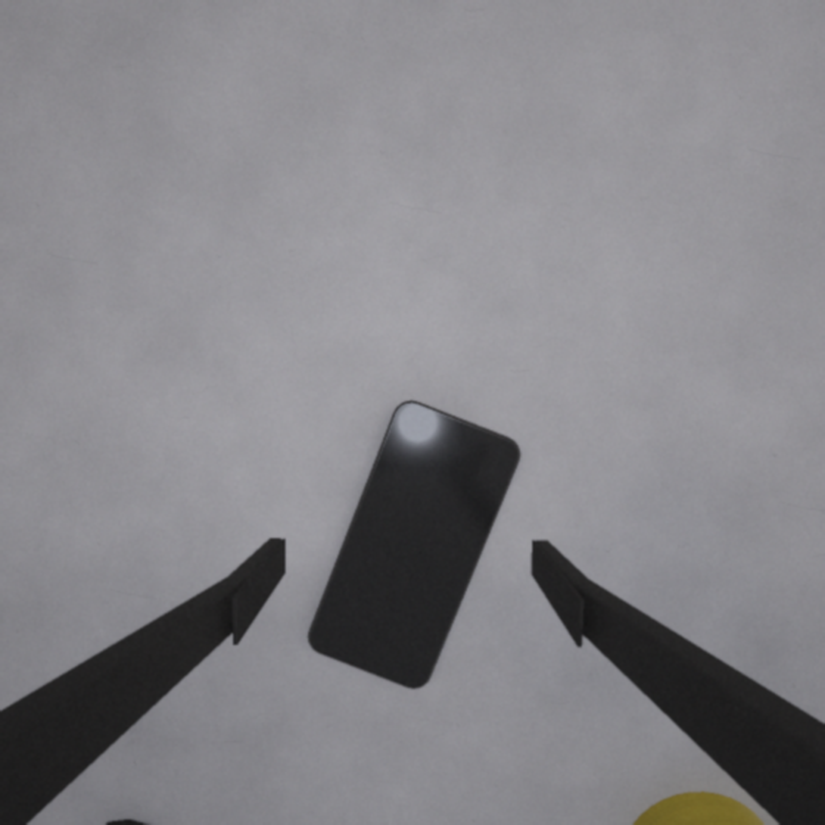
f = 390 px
Are my finger tips less than 4.4 cm off from the phone?
No.
Give the two-axis move, ignoring depth, that centers the gripper on the spot at pixel 19,638. [cm]
22.3 cm to the left and 8.8 cm down.
fingers -> the spot at pixel 394,136: lateral, vertical, depth? [cm]
0.8 cm to the left, 18.7 cm up and 8.9 cm forward.
Figure out whether the spot at pixel 174,744 lies left or right of the hand.
Left.
The spot at pixel 174,744 — how far ahead of the fingertips along the approach axis? [cm]
8.6 cm.
Measured only along the gripper's pointing direction, how far away from the fingertips is the spot at pixel 19,638? [cm]
8.9 cm.
